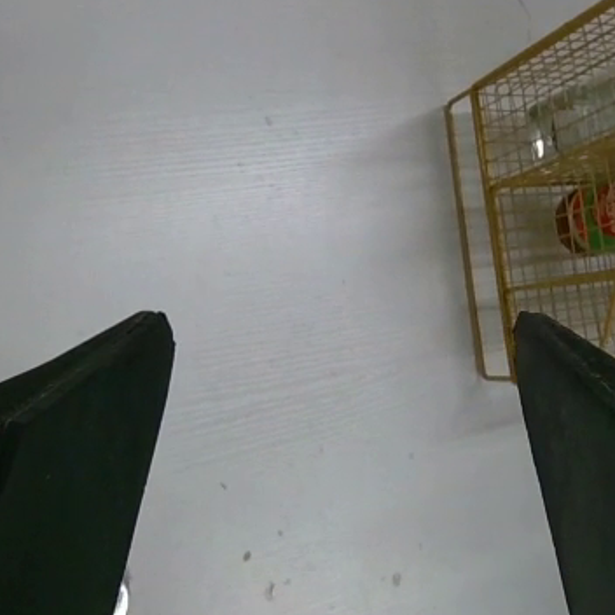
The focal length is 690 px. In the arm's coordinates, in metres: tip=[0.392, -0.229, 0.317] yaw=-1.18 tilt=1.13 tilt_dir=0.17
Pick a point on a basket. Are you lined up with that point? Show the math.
Basket: at (490, 229)
Spot straight below the gripper: (155, 363)
Gap right in the image ≈ 0.220 m
Gap up in the image ≈ 0.094 m
Image right, in the arm's axes = (cos(yaw), sin(yaw)) = (cos(-1.18), sin(-1.18)) = (0.381, -0.925)
Image up, in the arm's axes = (-sin(yaw), cos(yaw)) = (0.925, 0.381)
Move = gap right * image right + gap up * image up = 0.220 * (0.381, -0.925) + 0.094 * (0.925, 0.381) = (0.171, -0.168) m
New position = tip + move = (0.392, -0.229) + (0.171, -0.168) = (0.563, -0.397) m
Distance to move = sqrt(0.171^2 + (-0.168)^2) = 0.240 m
Lined up (within 0.02 m)? 0.240 >= 0.02, so no
